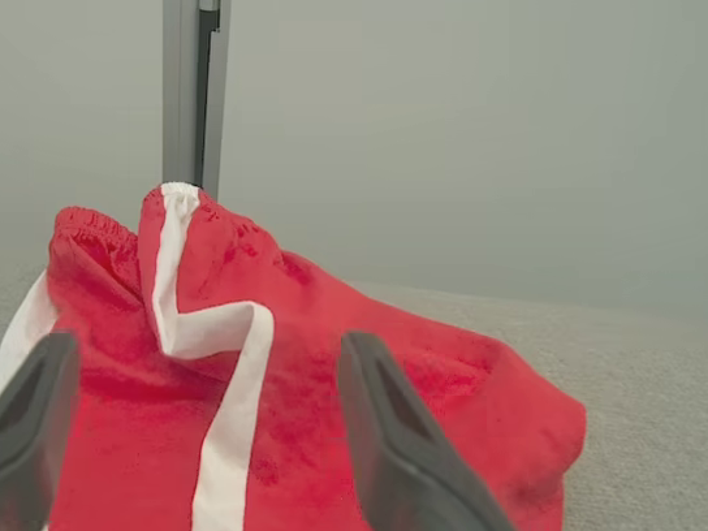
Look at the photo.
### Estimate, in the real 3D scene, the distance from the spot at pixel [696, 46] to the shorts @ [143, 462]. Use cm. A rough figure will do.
Around 64 centimeters.

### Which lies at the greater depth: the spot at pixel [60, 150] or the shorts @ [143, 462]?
The spot at pixel [60, 150] is further away.

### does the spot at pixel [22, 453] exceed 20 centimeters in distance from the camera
no

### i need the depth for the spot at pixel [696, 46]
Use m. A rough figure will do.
It's roughly 0.67 meters from the lens.

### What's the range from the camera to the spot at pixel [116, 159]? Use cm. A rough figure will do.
Somewhere near 68 centimeters.

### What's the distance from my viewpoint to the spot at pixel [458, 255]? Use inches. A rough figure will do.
I'd estimate 30 inches.

